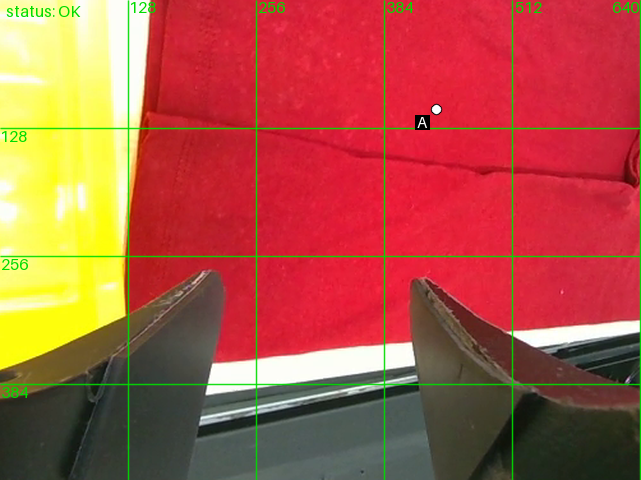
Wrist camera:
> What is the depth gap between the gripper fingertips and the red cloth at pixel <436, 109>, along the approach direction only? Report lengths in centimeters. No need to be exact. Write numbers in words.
eighteen centimetres
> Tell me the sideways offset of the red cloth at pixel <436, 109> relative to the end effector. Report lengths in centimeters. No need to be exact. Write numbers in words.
right: seven centimetres
